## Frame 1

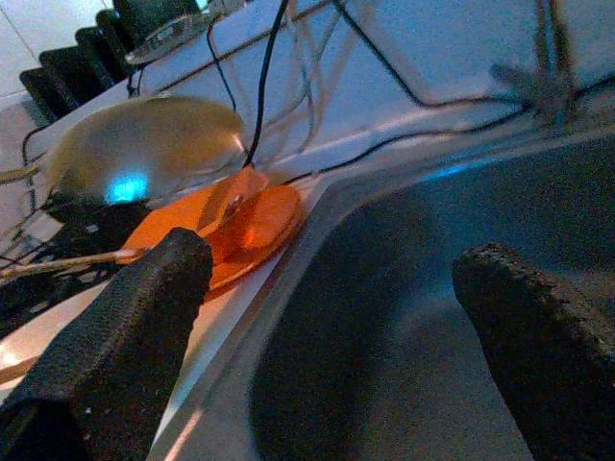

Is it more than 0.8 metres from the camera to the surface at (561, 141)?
no
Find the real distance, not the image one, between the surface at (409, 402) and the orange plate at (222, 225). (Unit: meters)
0.246 metres
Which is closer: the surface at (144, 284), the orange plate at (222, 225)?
the surface at (144, 284)
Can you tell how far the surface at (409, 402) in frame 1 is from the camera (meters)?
0.366 metres
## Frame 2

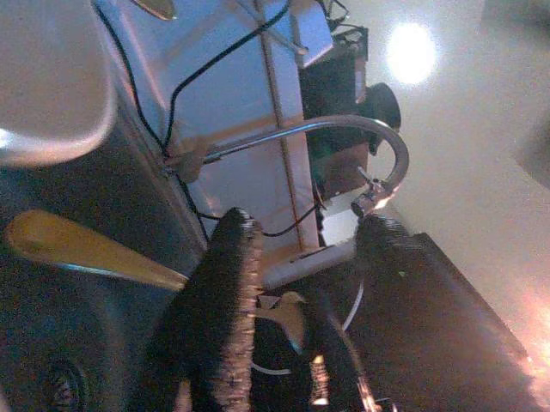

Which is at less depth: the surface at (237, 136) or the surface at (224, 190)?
the surface at (237, 136)
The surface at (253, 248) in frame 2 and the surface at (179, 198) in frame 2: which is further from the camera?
the surface at (179, 198) in frame 2
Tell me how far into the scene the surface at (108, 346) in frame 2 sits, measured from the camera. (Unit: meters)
0.486 metres
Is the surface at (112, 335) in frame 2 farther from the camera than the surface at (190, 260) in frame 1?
yes
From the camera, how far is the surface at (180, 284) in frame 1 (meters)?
0.081 metres
